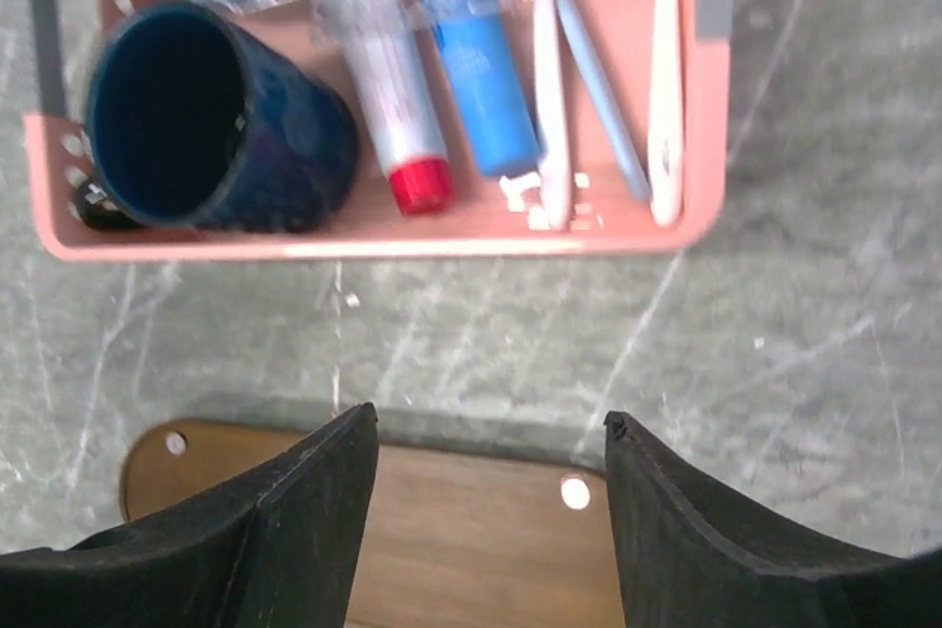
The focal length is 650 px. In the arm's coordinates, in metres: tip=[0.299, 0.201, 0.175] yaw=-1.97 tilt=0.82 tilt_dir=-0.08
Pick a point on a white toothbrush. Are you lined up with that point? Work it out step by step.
White toothbrush: pixel (664, 148)
Where the gripper would land if it went straight down: (613, 346)
Gap right in the image ≈ 0.023 m
Gap up in the image ≈ 0.088 m
Image right, in the arm's axes = (cos(yaw), sin(yaw)) = (cos(-1.97), sin(-1.97)) = (-0.389, -0.921)
Image up, in the arm's axes = (-sin(yaw), cos(yaw)) = (0.921, -0.389)
Move = gap right · image right + gap up · image up = 0.023 · (-0.389, -0.921) + 0.088 · (0.921, -0.389) = (0.072, -0.055) m
Goal = tip + move = (0.299, 0.201) + (0.072, -0.055) = (0.371, 0.146) m
Distance to move = √(0.072² + (-0.055)²) = 0.091 m
Lined up (within 0.02 m)? 0.091 ≥ 0.02, so no
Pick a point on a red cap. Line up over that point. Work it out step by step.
Red cap: pixel (422, 178)
Where the gripper would land if it went straight down: (613, 346)
Gap right in the image ≈ -0.081 m
Gap up in the image ≈ 0.076 m
Image right, in the arm's axes = (cos(yaw), sin(yaw)) = (cos(-1.97), sin(-1.97)) = (-0.389, -0.921)
Image up, in the arm's axes = (-sin(yaw), cos(yaw)) = (0.921, -0.389)
Move = gap right · image right + gap up · image up = -0.081 · (-0.389, -0.921) + 0.076 · (0.921, -0.389) = (0.102, 0.045) m
Goal = tip + move = (0.299, 0.201) + (0.102, 0.045) = (0.401, 0.246) m
Distance to move = √(0.102² + 0.045²) = 0.111 m
Lined up already (within 0.02 m)? 0.111 ≥ 0.02, so no
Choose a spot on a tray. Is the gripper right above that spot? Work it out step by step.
Tray: pixel (501, 205)
Where the gripper would land if it went straight down: (613, 346)
Gap right in the image ≈ -0.053 m
Gap up in the image ≈ 0.066 m
Image right, in the arm's axes = (cos(yaw), sin(yaw)) = (cos(-1.97), sin(-1.97)) = (-0.389, -0.921)
Image up, in the arm's axes = (-sin(yaw), cos(yaw)) = (0.921, -0.389)
Move = gap right · image right + gap up · image up = -0.053 · (-0.389, -0.921) + 0.066 · (0.921, -0.389) = (0.081, 0.023) m
Goal = tip + move = (0.299, 0.201) + (0.081, 0.023) = (0.380, 0.224) m
Distance to move = √(0.081² + 0.023²) = 0.084 m
Lined up (within 0.02 m)? 0.084 ≥ 0.02, so no
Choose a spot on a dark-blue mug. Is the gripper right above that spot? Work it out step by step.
Dark-blue mug: pixel (221, 133)
Where the gripper would land if it went straight down: (613, 346)
Gap right in the image ≈ -0.196 m
Gap up in the image ≈ 0.105 m
Image right, in the arm's axes = (cos(yaw), sin(yaw)) = (cos(-1.97), sin(-1.97)) = (-0.389, -0.921)
Image up, in the arm's axes = (-sin(yaw), cos(yaw)) = (0.921, -0.389)
Move = gap right · image right + gap up · image up = -0.196 · (-0.389, -0.921) + 0.105 · (0.921, -0.389) = (0.173, 0.140) m
Goal = tip + move = (0.299, 0.201) + (0.173, 0.140) = (0.472, 0.341) m
Distance to move = √(0.173² + 0.140²) = 0.223 m
Lined up (within 0.02 m)? 0.223 ≥ 0.02, so no
